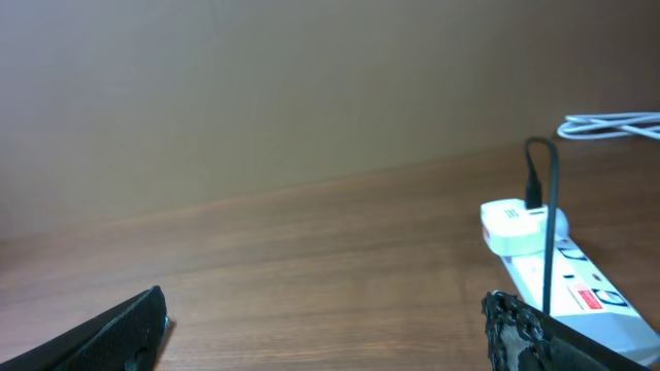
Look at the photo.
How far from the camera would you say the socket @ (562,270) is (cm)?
28.6

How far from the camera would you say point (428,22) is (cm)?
51.2

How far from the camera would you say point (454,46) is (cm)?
52.4

